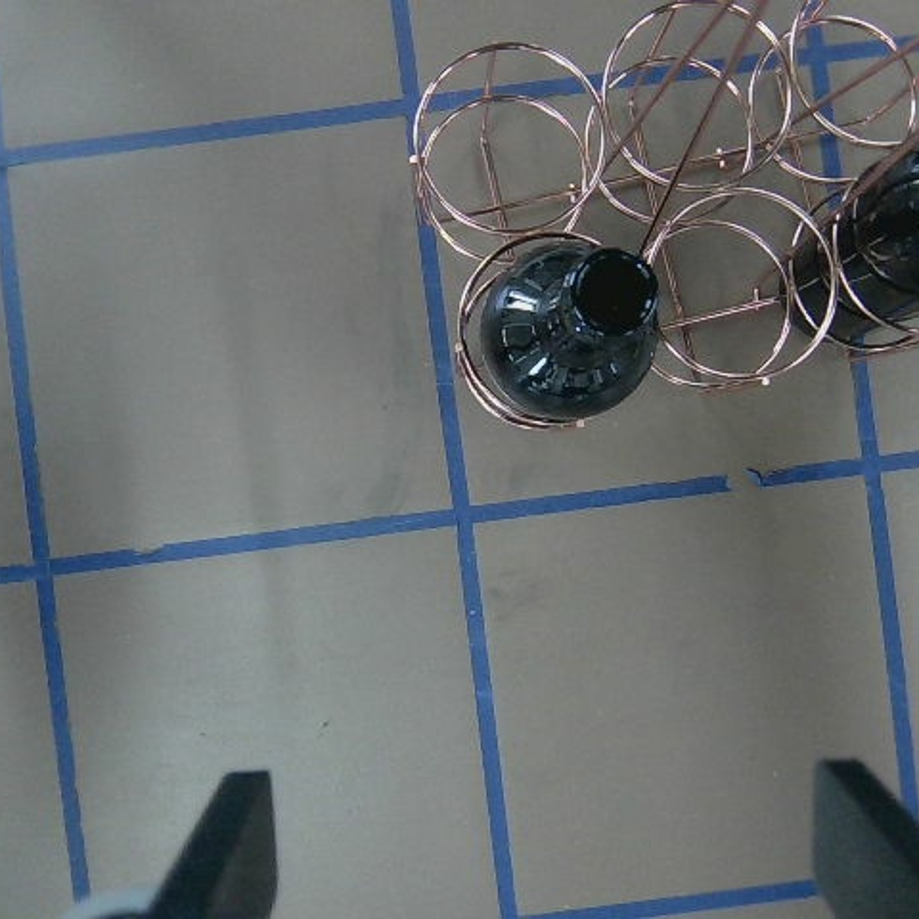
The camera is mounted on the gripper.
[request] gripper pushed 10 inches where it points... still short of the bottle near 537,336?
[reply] no
